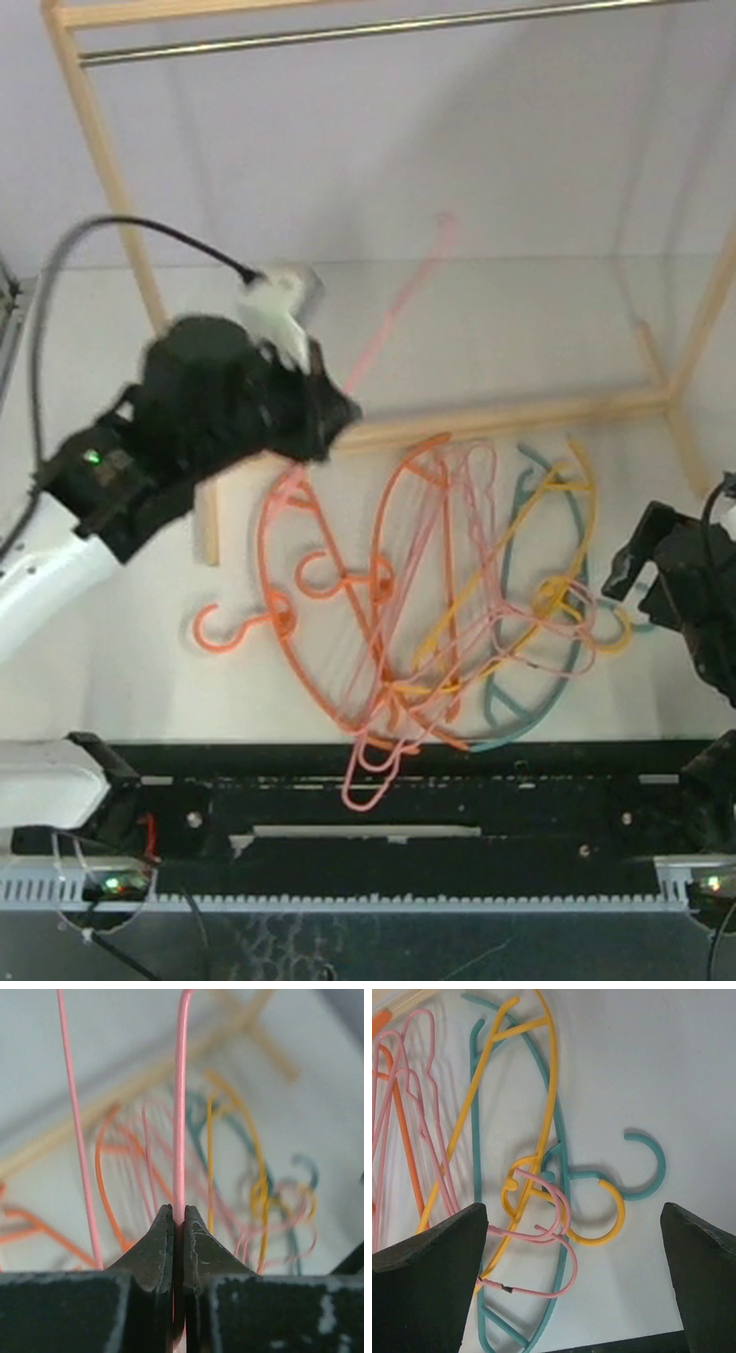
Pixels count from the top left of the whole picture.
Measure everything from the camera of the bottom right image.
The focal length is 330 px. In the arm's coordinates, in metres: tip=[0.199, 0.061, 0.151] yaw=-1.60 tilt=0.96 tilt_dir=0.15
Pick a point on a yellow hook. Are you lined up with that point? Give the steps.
Yellow hook: pixel (622, 1214)
Spot straight below the gripper: (613, 1198)
Offset right in the image ≈ 0.008 m
Offset up in the image ≈ -0.014 m
Image right, in the arm's axes = (cos(yaw), sin(yaw)) = (cos(-1.60), sin(-1.60)) = (-0.029, -1.000)
Image up, in the arm's axes = (-sin(yaw), cos(yaw)) = (1.000, -0.029)
Move = offset right × image right + offset up × image up = 0.008 × (-0.029, -1.000) + (-0.014) × (1.000, -0.029) = (-0.014, -0.008) m
Goal = tip + move = (0.199, 0.061) + (-0.014, -0.008) = (0.185, 0.053) m
Distance to move = √((-0.014)² + (-0.008)²) = 0.016 m
Lined up (within 0.02 m)? 0.016 < 0.02, so yes
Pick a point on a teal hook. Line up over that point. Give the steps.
Teal hook: pixel (662, 1163)
Spot straight below the gripper: (613, 1198)
Offset right in the image ≈ 0.041 m
Offset up in the image ≈ 0.029 m
Image right, in the arm's axes = (cos(yaw), sin(yaw)) = (cos(-1.60), sin(-1.60)) = (-0.029, -1.000)
Image up, in the arm's axes = (-sin(yaw), cos(yaw)) = (1.000, -0.029)
Move = offset right × image right + offset up × image up = 0.041 × (-0.029, -1.000) + 0.029 × (1.000, -0.029) = (0.028, -0.042) m
Goal = tip + move = (0.199, 0.061) + (0.028, -0.042) = (0.227, 0.019) m
Distance to move = √(0.028² + (-0.042)²) = 0.050 m
Lined up before moving (within 0.02 m)? 0.050 ≥ 0.02, so no
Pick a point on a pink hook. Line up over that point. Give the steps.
Pink hook: pixel (559, 1218)
Spot straight below the gripper: (613, 1198)
Offset right in the image ≈ -0.046 m
Offset up in the image ≈ -0.018 m
Image right, in the arm's axes = (cos(yaw), sin(yaw)) = (cos(-1.60), sin(-1.60)) = (-0.029, -1.000)
Image up, in the arm's axes = (-sin(yaw), cos(yaw)) = (1.000, -0.029)
Move = offset right × image right + offset up × image up = -0.046 × (-0.029, -1.000) + (-0.018) × (1.000, -0.029) = (-0.017, 0.047) m
Goal = tip + move = (0.199, 0.061) + (-0.017, 0.047) = (0.182, 0.108) m
Distance to move = √((-0.017)² + 0.047²) = 0.050 m
Lined up before moving (within 0.02 m)? 0.050 ≥ 0.02, so no
